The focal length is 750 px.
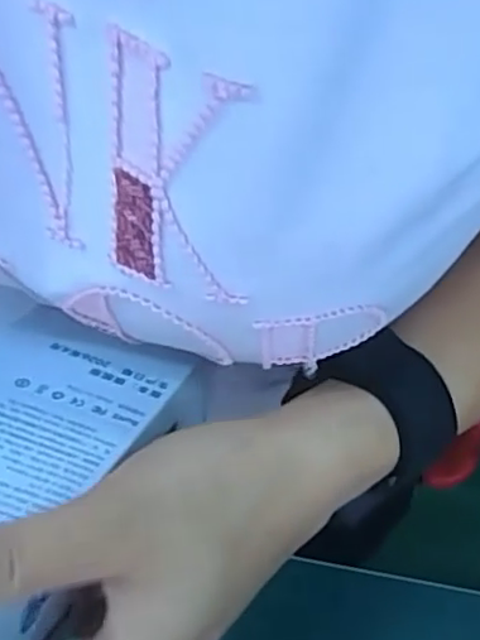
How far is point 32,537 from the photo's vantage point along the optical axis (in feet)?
0.64

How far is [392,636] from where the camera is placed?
0.53 m

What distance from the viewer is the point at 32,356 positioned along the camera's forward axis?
0.29 metres

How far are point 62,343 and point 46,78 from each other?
13.0cm

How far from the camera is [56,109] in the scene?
19.1 cm

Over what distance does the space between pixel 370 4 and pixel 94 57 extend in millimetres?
62

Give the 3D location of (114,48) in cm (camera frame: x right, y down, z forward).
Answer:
(-2.5, -5.5, 17.5)

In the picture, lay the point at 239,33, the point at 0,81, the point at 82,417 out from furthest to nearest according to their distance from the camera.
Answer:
the point at 82,417 → the point at 0,81 → the point at 239,33

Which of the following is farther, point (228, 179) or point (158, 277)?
point (158, 277)

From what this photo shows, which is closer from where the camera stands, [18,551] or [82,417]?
[18,551]

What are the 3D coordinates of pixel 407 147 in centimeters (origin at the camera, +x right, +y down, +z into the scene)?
(3.7, -3.7, 17.0)

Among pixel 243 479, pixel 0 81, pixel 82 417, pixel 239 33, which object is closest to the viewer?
pixel 239 33

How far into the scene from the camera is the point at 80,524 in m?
0.20

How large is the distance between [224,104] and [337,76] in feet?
0.08

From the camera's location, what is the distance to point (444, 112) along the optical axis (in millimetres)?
168

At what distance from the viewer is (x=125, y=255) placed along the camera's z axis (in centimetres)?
19.9

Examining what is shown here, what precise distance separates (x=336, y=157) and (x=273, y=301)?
0.140 ft

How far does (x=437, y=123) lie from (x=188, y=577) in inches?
5.20

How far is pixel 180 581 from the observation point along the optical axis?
20.3cm

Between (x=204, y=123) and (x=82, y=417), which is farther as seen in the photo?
(x=82, y=417)

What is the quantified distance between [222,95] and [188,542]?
0.377 ft

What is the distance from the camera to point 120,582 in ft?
0.68

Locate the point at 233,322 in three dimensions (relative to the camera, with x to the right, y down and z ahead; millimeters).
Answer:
(-1, 1, 202)
